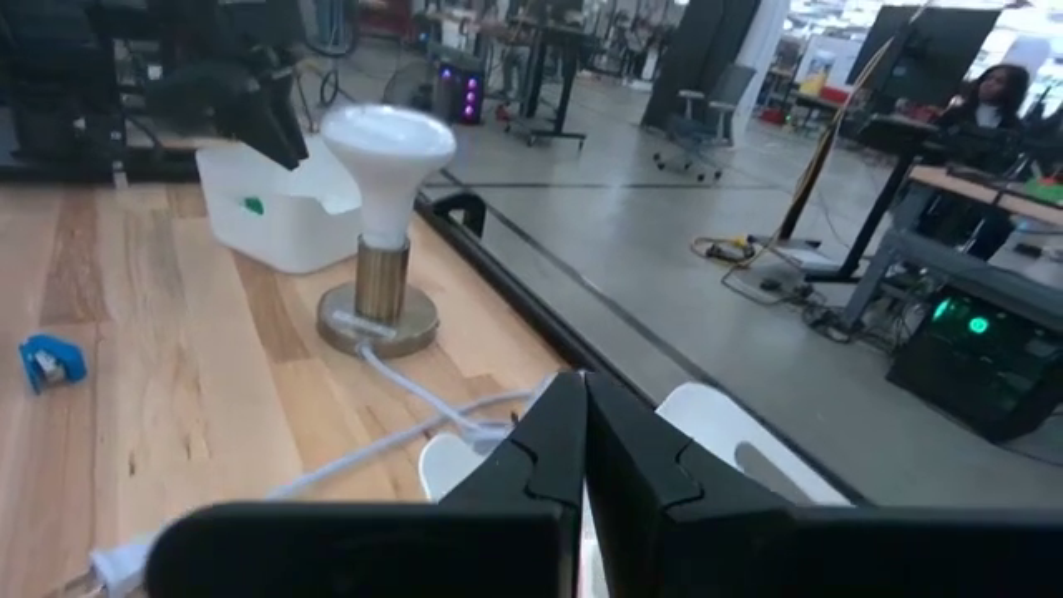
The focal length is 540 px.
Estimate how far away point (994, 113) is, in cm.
246.4
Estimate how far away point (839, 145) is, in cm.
289.1
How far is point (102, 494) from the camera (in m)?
0.277
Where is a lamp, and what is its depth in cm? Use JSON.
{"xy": [389, 142], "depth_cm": 35.6}
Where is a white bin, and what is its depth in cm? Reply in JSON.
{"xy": [283, 213], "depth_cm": 46.7}
